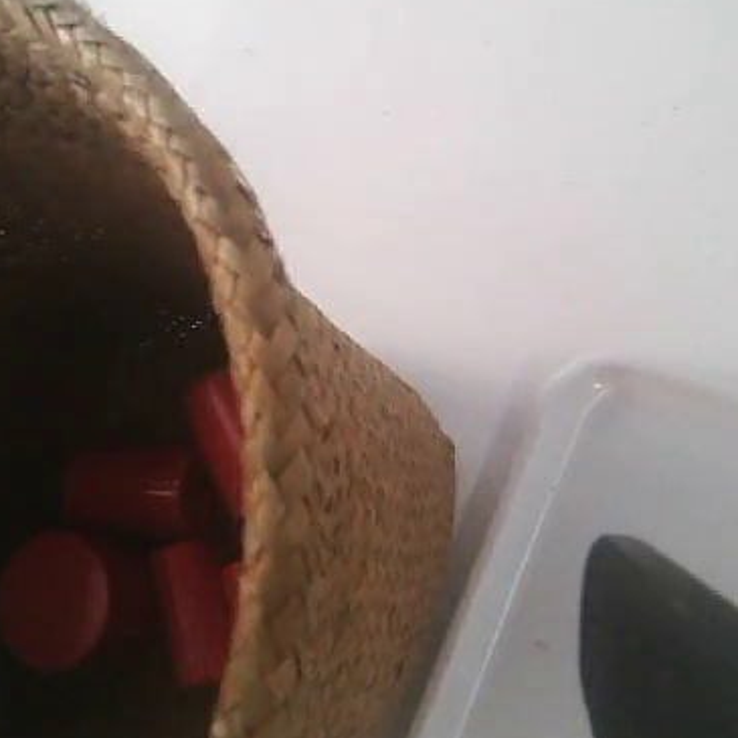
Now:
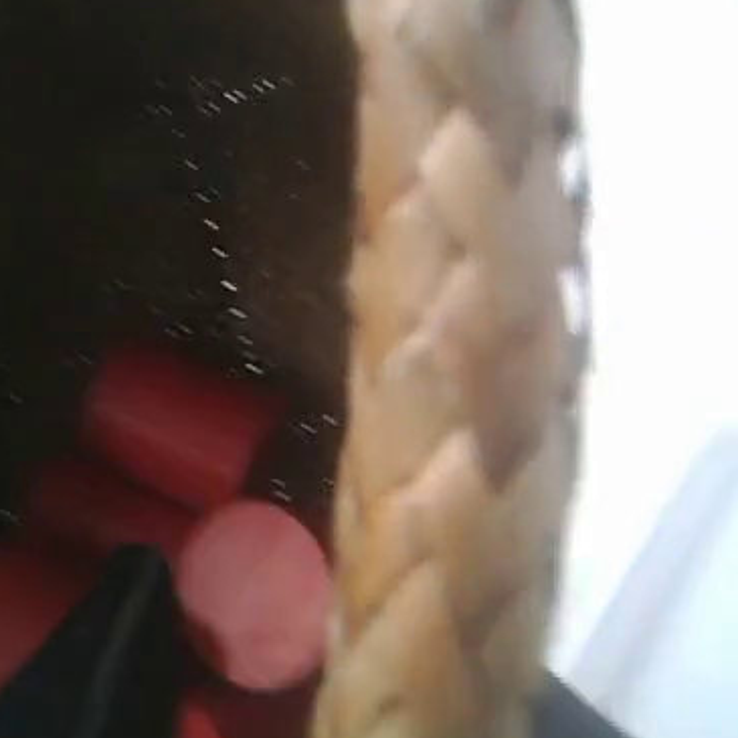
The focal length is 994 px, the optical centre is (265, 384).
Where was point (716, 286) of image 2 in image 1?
[562, 160]
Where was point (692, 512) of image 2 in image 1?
[558, 463]
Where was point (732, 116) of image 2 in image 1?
out of view
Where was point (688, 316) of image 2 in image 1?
[533, 210]
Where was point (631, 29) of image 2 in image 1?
out of view
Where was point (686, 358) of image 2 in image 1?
[536, 267]
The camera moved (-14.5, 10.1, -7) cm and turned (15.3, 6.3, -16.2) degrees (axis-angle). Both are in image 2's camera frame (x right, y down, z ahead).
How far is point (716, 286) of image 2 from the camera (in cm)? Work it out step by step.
Same point in image 1: (562, 160)
Lens distortion: small
Corrected for the turn = (562, 160) rotated by (-15.3, -6.3, 16.2) degrees = (456, 501)
Shift in x = 456 - 716 = -260 px
Pixels from centre = 456 - 265 = 191 px
Depth = (focal length * move right - pixels from centre * move ahead) / shift = (994 * (-14.5) - 191 * (-7)) / (-260) = (-14413 - (-1337)) / (-260) = -13076 / (-260) = 50.3 cm
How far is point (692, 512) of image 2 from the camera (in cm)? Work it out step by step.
Same point in image 1: (558, 463)
Lens distortion: small
Corrected for the turn = (558, 463) rotated by (-15.3, -6.3, 16.2) degrees = (386, 803)
Shift in x = 386 - 692 = -306 px
Pixels from centre = 386 - 265 = 121 px
Depth = (focal length * move right - pixels from centre * move ahead) / shift = (994 * (-14.5) - 121 * (-7)) / (-306) = (-14413 - (-847)) / (-306) = -13566 / (-306) = 44.3 cm
